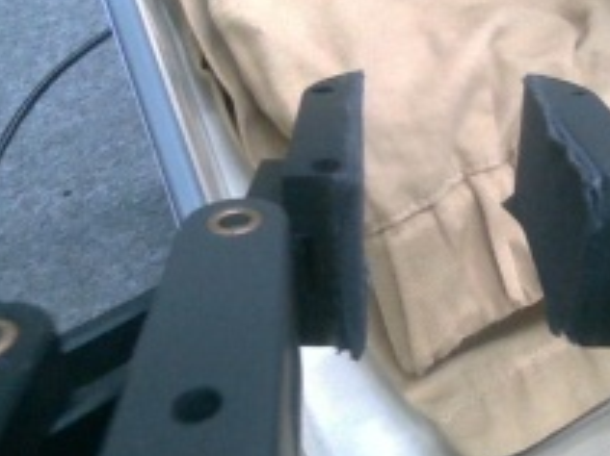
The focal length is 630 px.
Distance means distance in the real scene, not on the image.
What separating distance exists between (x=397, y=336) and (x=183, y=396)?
0.352 feet

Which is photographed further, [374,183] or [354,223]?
[374,183]

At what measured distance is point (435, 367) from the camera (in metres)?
0.162

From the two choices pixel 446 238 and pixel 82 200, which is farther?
pixel 82 200

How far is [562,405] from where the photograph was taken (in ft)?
0.521

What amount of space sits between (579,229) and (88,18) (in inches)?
44.41

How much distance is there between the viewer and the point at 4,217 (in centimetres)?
95.2

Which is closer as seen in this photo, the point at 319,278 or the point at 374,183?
the point at 319,278

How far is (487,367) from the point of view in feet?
0.530

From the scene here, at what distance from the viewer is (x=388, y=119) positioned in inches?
6.00

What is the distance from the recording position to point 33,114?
100.7 centimetres

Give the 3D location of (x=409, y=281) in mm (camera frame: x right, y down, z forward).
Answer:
(26, 13, 152)

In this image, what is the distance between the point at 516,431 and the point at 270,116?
4.07 inches

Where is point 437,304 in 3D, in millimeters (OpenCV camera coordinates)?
(33, 19, 154)

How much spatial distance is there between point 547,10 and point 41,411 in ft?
0.594

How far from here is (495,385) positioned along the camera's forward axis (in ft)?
0.525

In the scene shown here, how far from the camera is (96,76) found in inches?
40.46

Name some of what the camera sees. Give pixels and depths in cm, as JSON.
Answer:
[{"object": "garment", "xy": [426, 1], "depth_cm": 18.5}]
